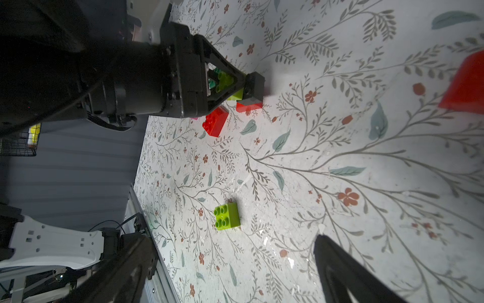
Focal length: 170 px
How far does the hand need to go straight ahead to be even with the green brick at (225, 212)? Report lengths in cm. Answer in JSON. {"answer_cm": 12.1}
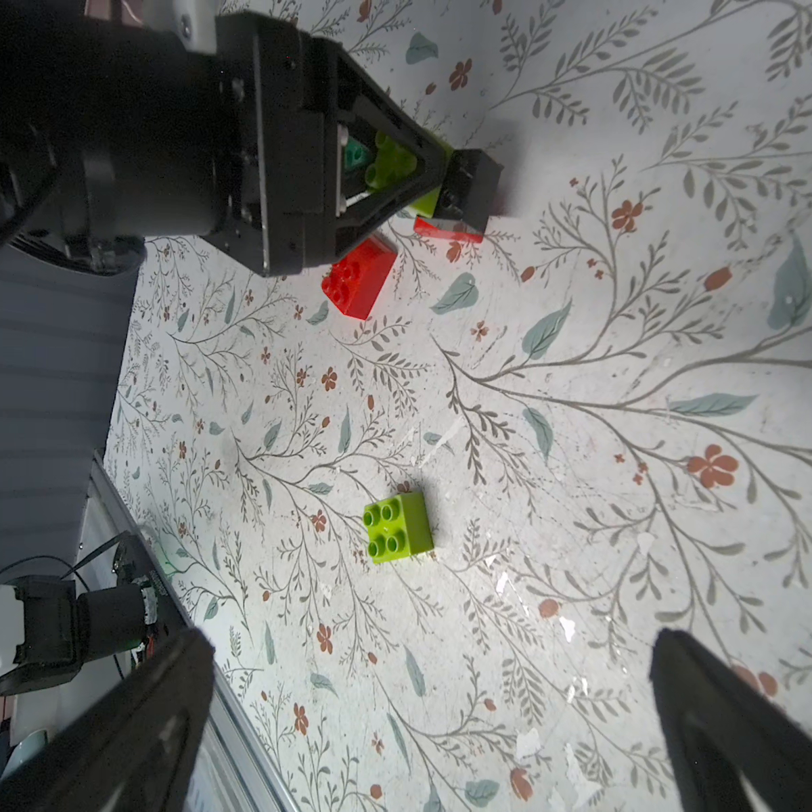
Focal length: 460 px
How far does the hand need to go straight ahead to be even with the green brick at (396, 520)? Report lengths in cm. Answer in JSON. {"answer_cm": 13.7}
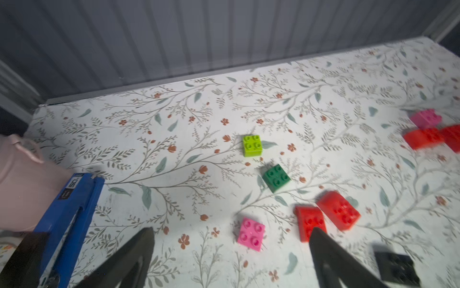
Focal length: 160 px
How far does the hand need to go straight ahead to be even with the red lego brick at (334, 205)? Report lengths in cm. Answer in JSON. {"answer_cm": 11.3}
